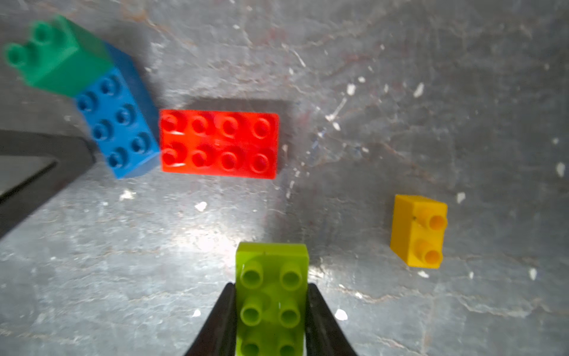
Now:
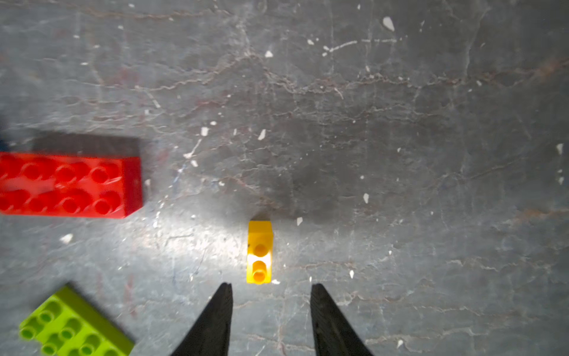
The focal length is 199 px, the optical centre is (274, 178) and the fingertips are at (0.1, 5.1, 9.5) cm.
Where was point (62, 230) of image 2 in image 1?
[198, 198]
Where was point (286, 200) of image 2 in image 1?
[444, 170]
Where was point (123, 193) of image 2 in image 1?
[275, 152]
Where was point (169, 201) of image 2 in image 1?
[305, 169]
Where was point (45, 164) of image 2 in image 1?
[209, 119]
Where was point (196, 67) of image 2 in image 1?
[348, 18]
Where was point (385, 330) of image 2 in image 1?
out of view
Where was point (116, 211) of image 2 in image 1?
[269, 170]
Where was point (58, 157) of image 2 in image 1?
[220, 112]
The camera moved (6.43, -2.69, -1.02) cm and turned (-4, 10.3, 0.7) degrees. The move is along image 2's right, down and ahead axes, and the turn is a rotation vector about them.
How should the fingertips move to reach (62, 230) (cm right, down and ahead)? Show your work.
Match in image 1: (198, 198)
Lens distortion: small
With the camera's turn undone = (198, 198) rotated by (4, -10.3, -0.7) degrees = (154, 186)
Shift in x = 154 - 62 = 92 px
Pixels from centre = 154 - 274 = -120 px
Depth = (focal length × move right - pixels from centre × move ahead) / shift = (199 × 6.43 - (-120) × (-1.02)) / 92 = (1279.57 - 122.4) / 92 = 1157.17 / 92 = 12.6 cm
Right of the camera ≈ -13.4 cm
Down from the camera ≈ 3.1 cm
Offset = (right, down, depth) - fingertips = (-13.4, 3.1, 12.6) - (0.1, 5.1, 9.5) = (-13.5, -2.0, 3.1) cm
Between the fingers? no
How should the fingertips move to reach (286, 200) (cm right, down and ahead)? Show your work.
Match in image 1: (444, 170)
Lens distortion: small
With the camera's turn undone = (444, 170) rotated by (4, -10.3, -0.7) degrees = (390, 156)
Shift in x = 390 - 286 = 104 px
Pixels from centre = 390 - 274 = 116 px
Depth = (focal length × move right - pixels from centre × move ahead) / shift = (199 × 6.43 - 116 × (-1.02)) / 104 = (1279.57 - (-118.32)) / 104 = 1397.89 / 104 = 13.4 cm
Right of the camera = (x - centre x) × depth / focal length = (286 - 274) × 13.4 / 199 = 0.8 cm
Down from the camera = (y - centre y) × depth / focal length = (200 - 178) × 13.4 / 199 = 1.5 cm
Offset = (right, down, depth) - fingertips = (0.8, 1.5, 13.4) - (0.1, 5.1, 9.5) = (0.7, -3.6, 3.9) cm
Between the fingers? no
